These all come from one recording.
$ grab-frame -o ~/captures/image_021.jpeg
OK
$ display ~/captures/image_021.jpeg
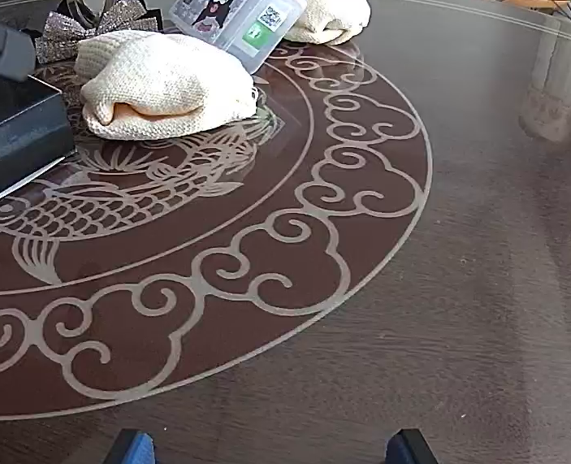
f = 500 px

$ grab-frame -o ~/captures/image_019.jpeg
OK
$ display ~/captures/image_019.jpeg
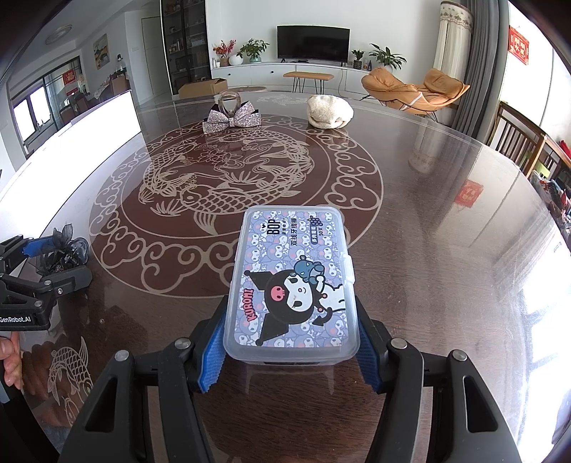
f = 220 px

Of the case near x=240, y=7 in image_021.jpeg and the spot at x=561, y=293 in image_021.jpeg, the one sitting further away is the case near x=240, y=7 in image_021.jpeg.
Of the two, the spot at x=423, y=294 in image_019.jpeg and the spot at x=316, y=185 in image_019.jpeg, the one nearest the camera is the spot at x=423, y=294 in image_019.jpeg.
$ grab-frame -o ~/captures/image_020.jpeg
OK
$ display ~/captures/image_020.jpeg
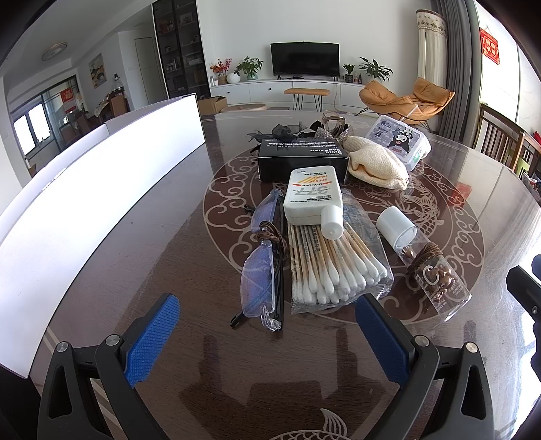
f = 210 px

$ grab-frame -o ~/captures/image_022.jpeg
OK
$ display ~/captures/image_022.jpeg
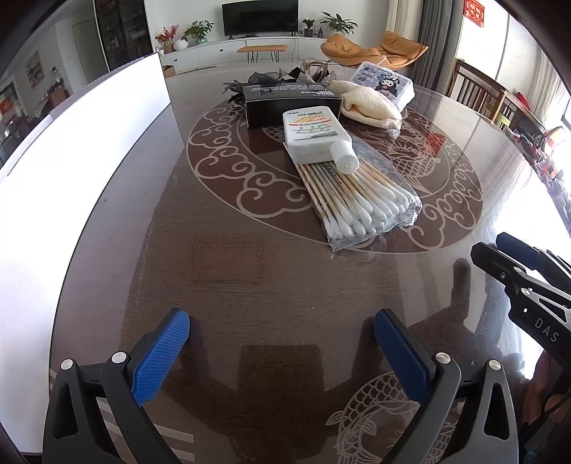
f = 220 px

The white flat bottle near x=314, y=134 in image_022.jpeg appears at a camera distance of 15.8 cm.
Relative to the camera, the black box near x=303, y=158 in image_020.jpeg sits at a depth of 22.4 cm.
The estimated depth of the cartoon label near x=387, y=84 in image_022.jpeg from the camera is 21.9 cm.
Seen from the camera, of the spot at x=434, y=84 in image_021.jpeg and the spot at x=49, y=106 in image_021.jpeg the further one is the spot at x=434, y=84 in image_021.jpeg.
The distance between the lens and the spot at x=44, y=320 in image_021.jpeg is 15.2 cm.
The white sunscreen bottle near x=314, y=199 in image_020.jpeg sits 17.3 cm from the camera.
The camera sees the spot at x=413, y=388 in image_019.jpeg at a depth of 5.0 cm.
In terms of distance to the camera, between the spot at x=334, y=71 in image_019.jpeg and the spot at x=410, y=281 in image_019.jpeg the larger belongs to the spot at x=334, y=71 in image_019.jpeg.
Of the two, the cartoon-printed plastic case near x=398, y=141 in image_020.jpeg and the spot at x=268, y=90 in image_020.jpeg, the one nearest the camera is the cartoon-printed plastic case near x=398, y=141 in image_020.jpeg.
